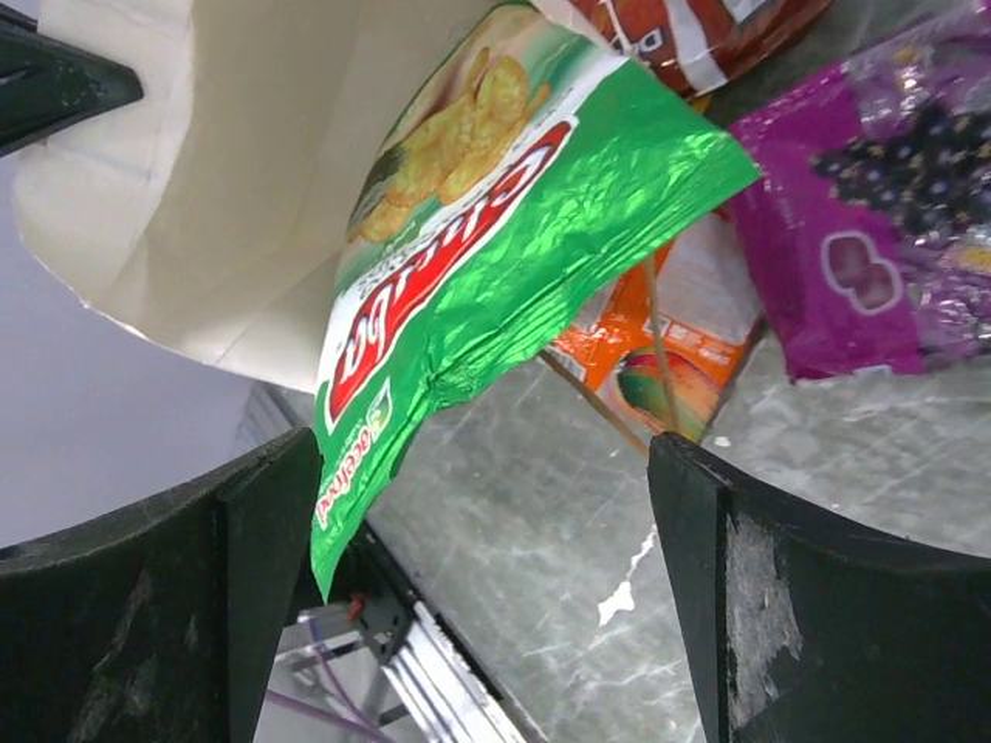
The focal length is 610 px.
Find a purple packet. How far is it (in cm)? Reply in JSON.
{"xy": [864, 220], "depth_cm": 25.9}
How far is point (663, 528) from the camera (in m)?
0.137
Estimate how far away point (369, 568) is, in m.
0.571
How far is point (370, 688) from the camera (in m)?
0.580
